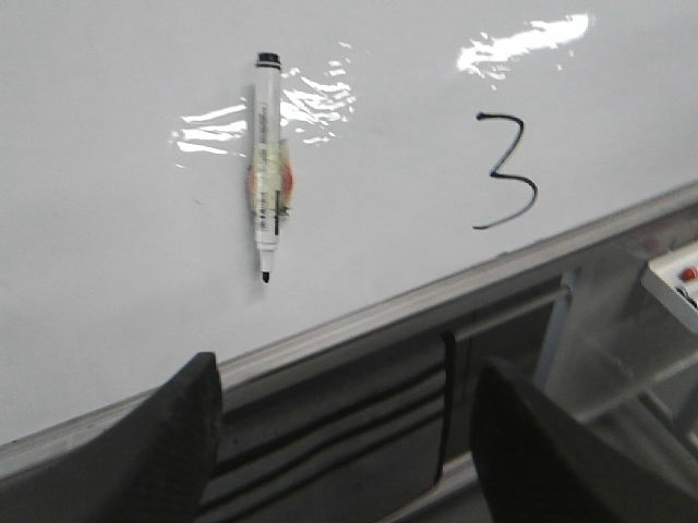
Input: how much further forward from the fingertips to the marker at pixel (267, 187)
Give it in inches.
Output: 8.8 in
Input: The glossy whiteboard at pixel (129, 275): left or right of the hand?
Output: Left
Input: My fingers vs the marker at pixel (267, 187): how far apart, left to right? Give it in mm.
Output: Left 47 mm
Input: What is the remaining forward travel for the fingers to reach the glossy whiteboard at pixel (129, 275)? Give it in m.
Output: 0.202 m
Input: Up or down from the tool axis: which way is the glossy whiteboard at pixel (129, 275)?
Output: Down
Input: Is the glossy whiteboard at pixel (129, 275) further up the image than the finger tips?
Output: Yes
